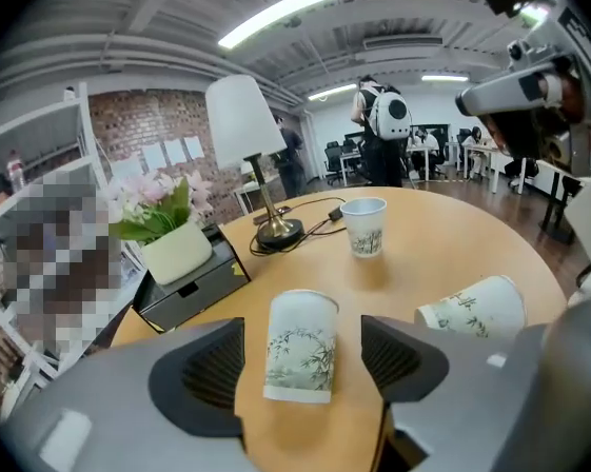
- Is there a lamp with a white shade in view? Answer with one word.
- Yes
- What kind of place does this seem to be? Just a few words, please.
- An open office space
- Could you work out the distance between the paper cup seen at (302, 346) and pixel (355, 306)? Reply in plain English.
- Just about 100 millimetres.
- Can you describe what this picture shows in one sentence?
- A robot gripper is positioned around a patterned paper cup on a round wooden table, with two more cups, a lamp and a potted plant with pink flowers nearby and people in an office behind.
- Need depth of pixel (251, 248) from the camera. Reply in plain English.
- 399 millimetres from the camera.
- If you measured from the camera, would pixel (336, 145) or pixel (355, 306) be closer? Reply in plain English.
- That would be pixel (355, 306).
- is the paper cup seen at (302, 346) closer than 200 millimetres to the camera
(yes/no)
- Yes.
